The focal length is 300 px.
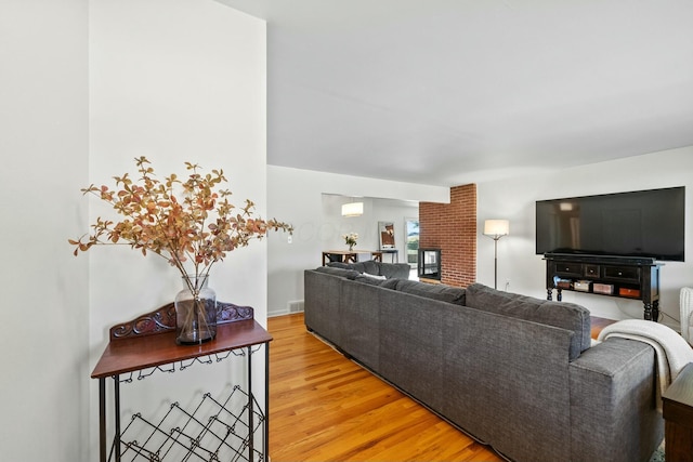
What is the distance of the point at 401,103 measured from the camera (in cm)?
227

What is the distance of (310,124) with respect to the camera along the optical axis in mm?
2746

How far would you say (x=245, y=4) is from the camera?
52.6 inches

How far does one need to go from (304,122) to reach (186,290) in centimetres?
201

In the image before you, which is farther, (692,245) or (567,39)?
(692,245)

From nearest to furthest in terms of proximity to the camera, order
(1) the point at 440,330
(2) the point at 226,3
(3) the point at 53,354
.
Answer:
1. (3) the point at 53,354
2. (2) the point at 226,3
3. (1) the point at 440,330

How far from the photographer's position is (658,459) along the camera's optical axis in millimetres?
1534

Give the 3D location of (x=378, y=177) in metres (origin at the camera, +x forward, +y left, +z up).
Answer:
(5.19, -0.56, 0.93)

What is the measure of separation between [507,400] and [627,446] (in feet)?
1.47

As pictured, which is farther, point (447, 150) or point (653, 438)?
point (447, 150)

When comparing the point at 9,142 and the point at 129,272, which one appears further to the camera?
the point at 129,272

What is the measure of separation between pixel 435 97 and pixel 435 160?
1.90m

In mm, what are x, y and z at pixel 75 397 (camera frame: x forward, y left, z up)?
(985, 901, -554)

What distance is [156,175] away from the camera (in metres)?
1.21

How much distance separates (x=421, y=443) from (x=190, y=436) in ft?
3.98

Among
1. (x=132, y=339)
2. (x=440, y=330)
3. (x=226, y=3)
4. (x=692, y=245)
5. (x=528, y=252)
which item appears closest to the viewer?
(x=132, y=339)

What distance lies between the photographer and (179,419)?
123 cm

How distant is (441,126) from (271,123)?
1.56 m

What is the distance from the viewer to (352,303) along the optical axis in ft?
8.93

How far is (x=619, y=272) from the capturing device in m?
3.60

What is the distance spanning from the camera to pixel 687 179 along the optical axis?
11.4 ft

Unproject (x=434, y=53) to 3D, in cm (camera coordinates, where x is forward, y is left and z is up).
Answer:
(165, -49, 99)

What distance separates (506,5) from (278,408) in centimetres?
258
